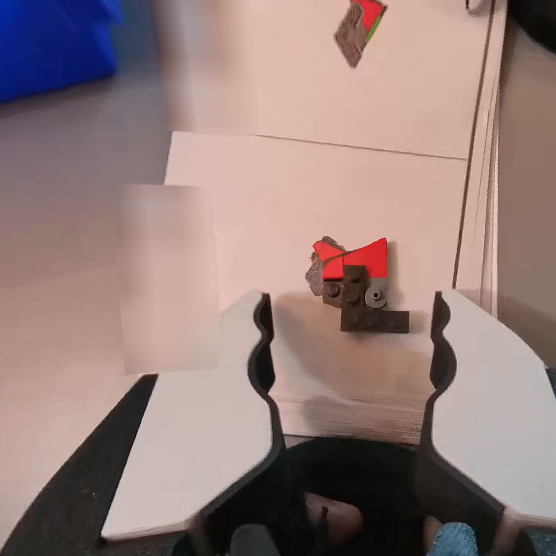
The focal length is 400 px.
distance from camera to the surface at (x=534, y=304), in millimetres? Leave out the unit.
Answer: 133
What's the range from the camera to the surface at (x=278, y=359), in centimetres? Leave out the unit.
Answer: 15.2
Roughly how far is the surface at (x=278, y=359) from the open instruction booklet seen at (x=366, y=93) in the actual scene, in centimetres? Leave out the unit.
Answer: 11.4
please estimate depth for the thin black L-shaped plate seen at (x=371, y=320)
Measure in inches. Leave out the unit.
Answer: 5.5
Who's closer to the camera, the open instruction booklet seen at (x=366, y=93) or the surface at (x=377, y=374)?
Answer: surface at (x=377, y=374)
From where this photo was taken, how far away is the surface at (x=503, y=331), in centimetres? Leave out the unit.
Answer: 9.2
